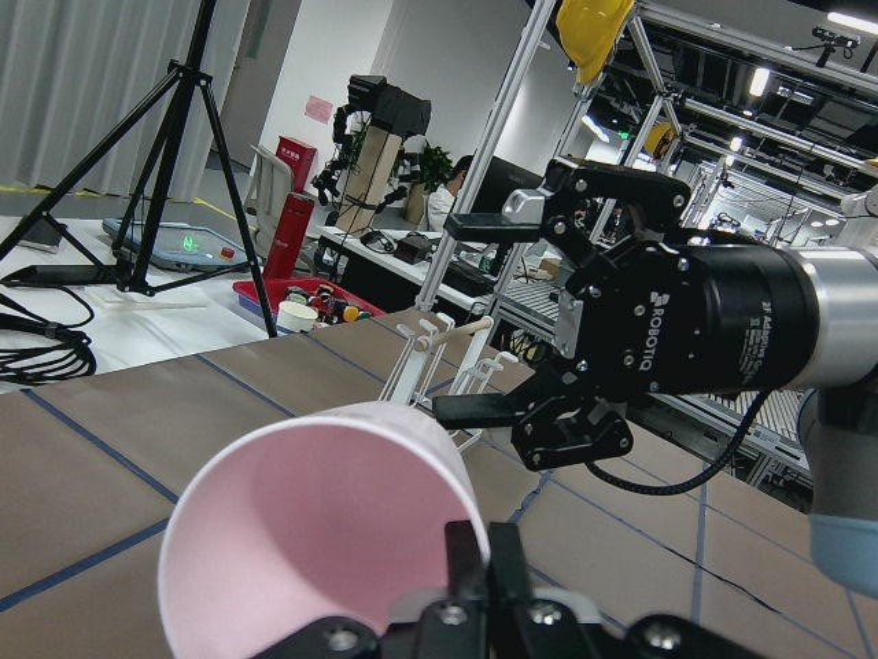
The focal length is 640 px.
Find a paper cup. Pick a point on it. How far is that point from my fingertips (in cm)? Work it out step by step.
Where the fingertips would meet: at (491, 560), depth ≈ 16.0 cm
Paper cup: at (316, 521), depth ≈ 21.5 cm
Forward = object depth − fingertip depth = 21.5 − 16.0 = 5.5 cm
Right of the fingertips ≈ -5.5 cm
Down from the fingertips ≈ 0.6 cm
Distance = √(forward² + right² + down²) = √(5.5² + (-5.5)² + 0.6²) = 7.8 cm
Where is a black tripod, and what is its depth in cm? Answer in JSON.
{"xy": [187, 76], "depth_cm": 98.8}
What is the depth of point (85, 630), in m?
0.45
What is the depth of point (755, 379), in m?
0.29
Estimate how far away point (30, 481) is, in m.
0.55
